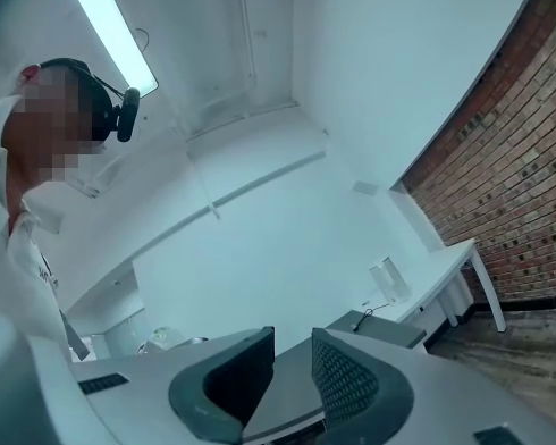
* **the electric kettle seen at column 386, row 282 depth from viewpoint:** 73 cm
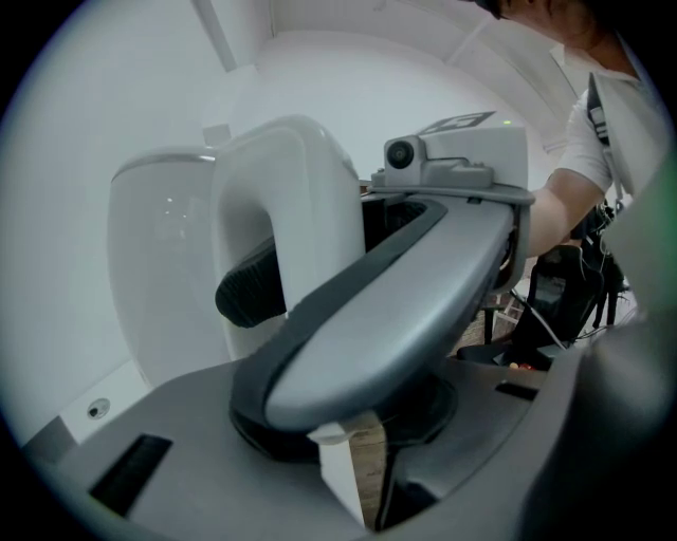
* **the point at column 365, row 127 depth from viewpoint:** 76 cm
